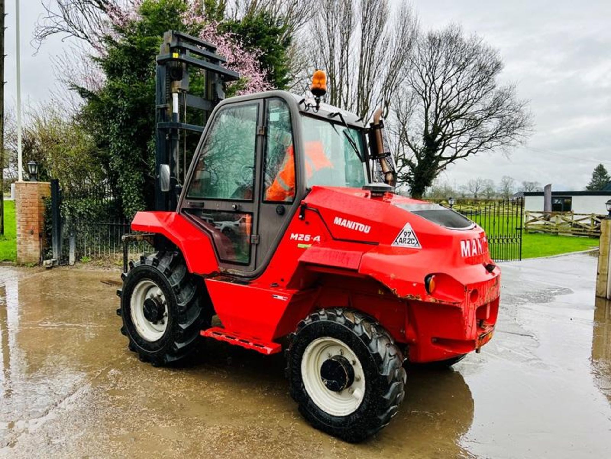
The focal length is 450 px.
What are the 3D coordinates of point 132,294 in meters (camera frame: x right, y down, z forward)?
(-1.69, 0.63, 4.39)

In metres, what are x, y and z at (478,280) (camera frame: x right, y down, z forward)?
(1.15, 0.34, 3.01)

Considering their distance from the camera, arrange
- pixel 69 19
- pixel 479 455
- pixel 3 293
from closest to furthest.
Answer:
pixel 479 455 → pixel 3 293 → pixel 69 19

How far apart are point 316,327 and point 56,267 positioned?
26.4 feet

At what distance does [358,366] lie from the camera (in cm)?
306

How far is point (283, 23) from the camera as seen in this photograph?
13.8 m

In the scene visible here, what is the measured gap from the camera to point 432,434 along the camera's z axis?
3.18 metres

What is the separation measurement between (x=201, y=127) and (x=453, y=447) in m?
3.73

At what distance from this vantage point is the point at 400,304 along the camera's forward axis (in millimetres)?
3301

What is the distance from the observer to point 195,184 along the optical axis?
4.16m

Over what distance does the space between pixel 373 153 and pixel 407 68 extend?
57.8 feet

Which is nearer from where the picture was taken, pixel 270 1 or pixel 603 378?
pixel 603 378

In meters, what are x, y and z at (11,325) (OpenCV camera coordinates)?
(-3.52, 1.15, 5.39)

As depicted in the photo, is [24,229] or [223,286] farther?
[24,229]

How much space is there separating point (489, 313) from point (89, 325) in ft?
14.8

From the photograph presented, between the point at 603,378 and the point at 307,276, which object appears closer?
the point at 307,276

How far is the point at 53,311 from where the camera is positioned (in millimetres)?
5996

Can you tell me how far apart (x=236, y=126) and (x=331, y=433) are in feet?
8.32

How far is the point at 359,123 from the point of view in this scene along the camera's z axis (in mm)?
4234

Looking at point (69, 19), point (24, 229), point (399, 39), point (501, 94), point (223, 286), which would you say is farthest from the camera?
point (501, 94)

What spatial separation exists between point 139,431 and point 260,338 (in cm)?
107

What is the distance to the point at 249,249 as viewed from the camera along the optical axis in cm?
374

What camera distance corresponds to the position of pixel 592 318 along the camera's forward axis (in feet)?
21.1
